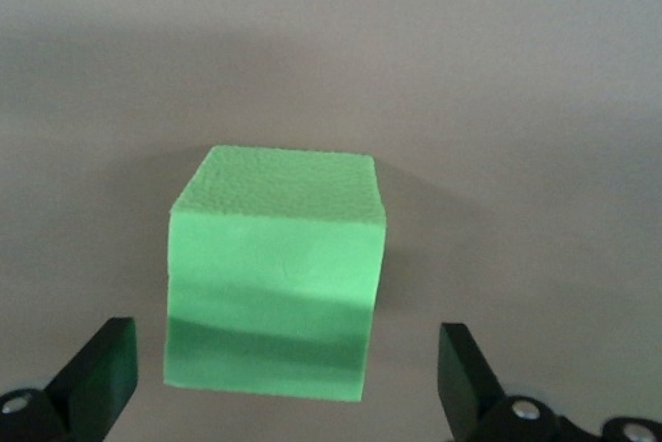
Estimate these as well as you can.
the green block maximum length - 0.08 meters
the green block depth estimate - 0.13 meters
the green block real width - 0.05 meters
